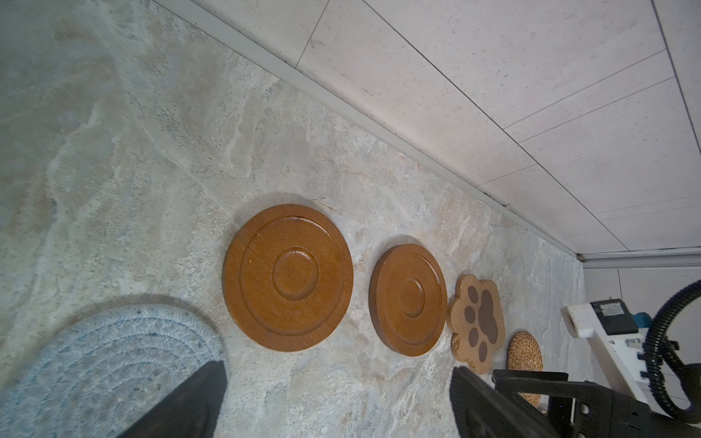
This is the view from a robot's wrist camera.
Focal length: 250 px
Question: Which object lies further away from the lens, the point at (119,238) or the wooden disc at (289,276)?
Answer: wooden disc at (289,276)

Question: What's the camera depth reading for the point at (251,125)? (Unit: centimeters) A rough figure will do.
Answer: 21

Question: what depth is the crochet mat at (106,364) at
(Unit: centimeters) A rough figure will do.
Answer: 14

Question: What distance separates the point at (440,22) from the camera? (Unit: centimeters) A rough figure will do.
Answer: 21

Question: Is distance camera to the point at (255,14) smaller than 30 centimetres? Write 1 for yes and 0 for no.
Answer: 1

Question: How far away does the point at (325,106) sit from the point where this was shot? (Unit: centimeters) A rough figure will do.
Answer: 25

